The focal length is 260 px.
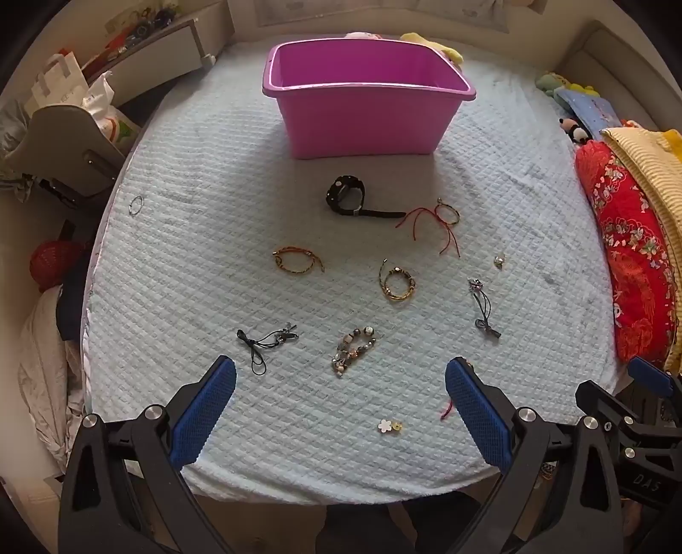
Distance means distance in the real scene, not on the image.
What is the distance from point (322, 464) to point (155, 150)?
800 mm

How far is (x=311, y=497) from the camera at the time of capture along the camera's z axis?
0.984 ft

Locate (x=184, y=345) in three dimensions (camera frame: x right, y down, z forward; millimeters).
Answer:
(-257, 100, 368)

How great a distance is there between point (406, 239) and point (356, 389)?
253 millimetres

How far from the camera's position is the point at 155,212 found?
446 millimetres

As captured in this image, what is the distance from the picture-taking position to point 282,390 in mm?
353

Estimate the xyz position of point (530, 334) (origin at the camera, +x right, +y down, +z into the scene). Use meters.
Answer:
(0.343, 0.089, 0.377)

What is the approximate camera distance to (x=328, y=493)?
0.298 meters

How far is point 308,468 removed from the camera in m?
0.316

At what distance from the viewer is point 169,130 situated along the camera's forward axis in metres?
0.522

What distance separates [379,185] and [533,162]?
18.81 inches

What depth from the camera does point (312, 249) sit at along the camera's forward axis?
42.1 centimetres

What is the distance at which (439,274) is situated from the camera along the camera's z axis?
1.340ft

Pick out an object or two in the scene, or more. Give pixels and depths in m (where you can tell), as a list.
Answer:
- pink bin (367, 124): 0.393 m
- flower charm (389, 425): 0.337 m
- red-cord bracelet (443, 217)
- black watch (346, 197): 0.451 m
- quilted blue blanket (213, 239): 0.427 m
- bead bracelet (354, 350)

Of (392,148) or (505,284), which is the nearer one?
(505,284)

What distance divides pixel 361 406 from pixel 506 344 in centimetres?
26.3

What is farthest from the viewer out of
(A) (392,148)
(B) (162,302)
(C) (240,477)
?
(A) (392,148)

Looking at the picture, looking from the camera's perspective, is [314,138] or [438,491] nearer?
[438,491]
